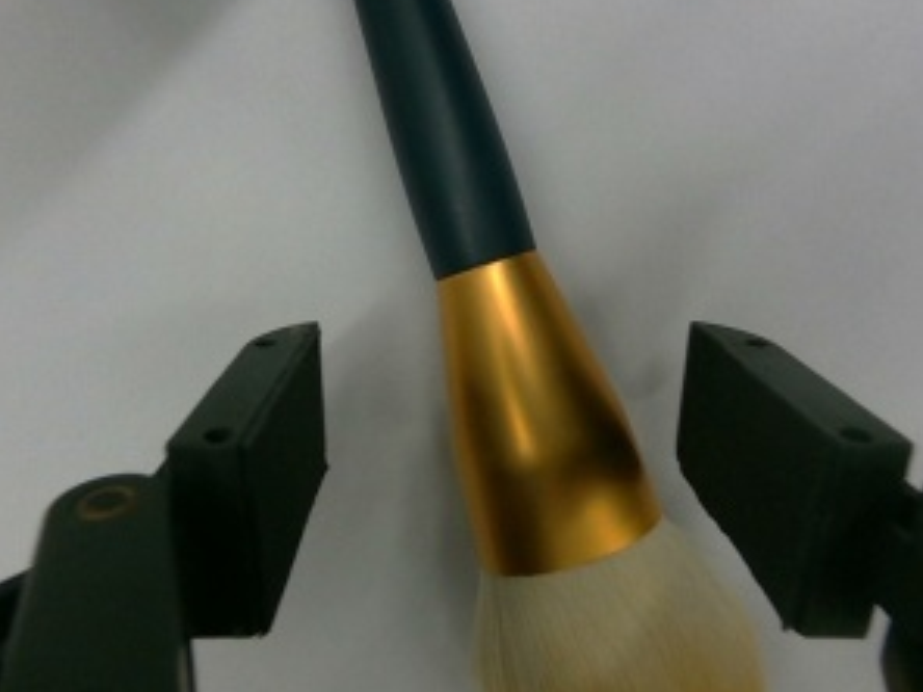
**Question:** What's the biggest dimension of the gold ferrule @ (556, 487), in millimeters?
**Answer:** 40

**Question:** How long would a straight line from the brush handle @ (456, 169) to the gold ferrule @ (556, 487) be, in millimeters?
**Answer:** 43

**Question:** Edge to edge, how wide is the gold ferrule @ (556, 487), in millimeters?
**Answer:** 22

